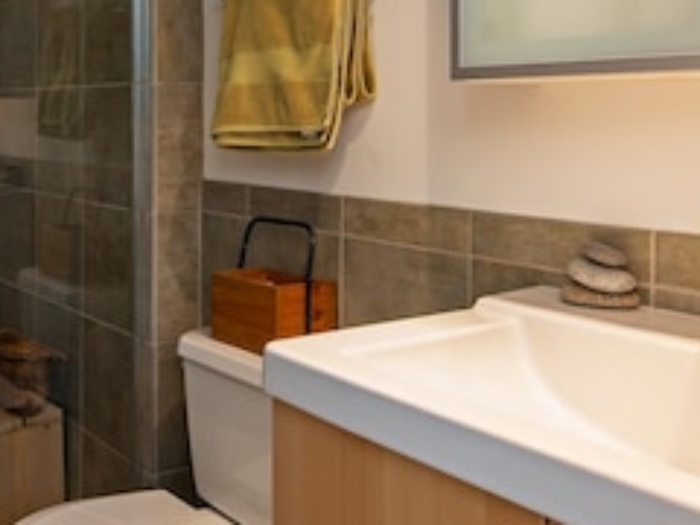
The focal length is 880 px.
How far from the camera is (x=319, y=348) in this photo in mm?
1143

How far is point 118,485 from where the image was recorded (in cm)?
224

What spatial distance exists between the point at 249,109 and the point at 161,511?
0.84 meters

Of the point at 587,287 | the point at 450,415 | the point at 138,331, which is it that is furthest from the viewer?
the point at 138,331

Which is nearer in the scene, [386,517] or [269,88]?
[386,517]

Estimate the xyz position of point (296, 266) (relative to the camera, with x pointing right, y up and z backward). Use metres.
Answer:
(-0.13, 0.00, -1.94)

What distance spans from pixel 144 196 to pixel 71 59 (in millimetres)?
406

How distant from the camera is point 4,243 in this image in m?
2.13

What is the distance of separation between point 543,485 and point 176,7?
157 centimetres

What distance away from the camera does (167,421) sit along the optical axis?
86.3 inches

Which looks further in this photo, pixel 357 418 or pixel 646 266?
pixel 646 266

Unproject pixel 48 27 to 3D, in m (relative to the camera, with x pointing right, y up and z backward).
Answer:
(-0.76, 0.59, -2.08)

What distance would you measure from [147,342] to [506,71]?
1.18 m

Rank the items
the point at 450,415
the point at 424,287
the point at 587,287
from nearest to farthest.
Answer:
the point at 450,415 < the point at 587,287 < the point at 424,287

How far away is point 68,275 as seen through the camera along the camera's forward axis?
222 centimetres

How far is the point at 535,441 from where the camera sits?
880mm

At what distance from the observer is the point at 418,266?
66.3 inches

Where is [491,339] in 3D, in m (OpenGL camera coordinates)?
(0.19, -0.10, -1.34)

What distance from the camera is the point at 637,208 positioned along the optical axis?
4.51 ft

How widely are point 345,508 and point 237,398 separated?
2.55 ft

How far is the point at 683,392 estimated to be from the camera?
1221mm

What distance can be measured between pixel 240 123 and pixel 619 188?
801 mm

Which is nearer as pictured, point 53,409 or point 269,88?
point 269,88
